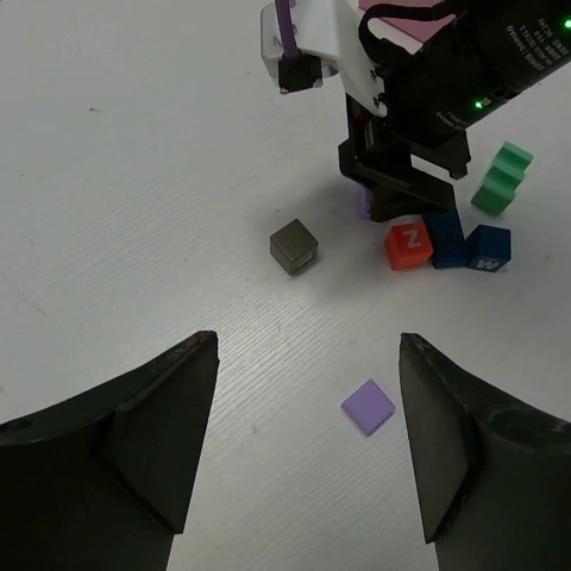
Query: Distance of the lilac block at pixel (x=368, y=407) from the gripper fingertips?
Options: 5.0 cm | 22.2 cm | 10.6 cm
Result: 22.2 cm
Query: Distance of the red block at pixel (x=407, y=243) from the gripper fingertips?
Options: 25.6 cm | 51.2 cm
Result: 25.6 cm
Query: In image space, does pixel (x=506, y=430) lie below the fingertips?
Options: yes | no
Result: yes
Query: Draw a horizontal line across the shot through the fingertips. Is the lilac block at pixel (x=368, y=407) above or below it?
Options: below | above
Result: below
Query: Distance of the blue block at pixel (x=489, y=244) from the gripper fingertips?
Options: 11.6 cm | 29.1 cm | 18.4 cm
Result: 29.1 cm
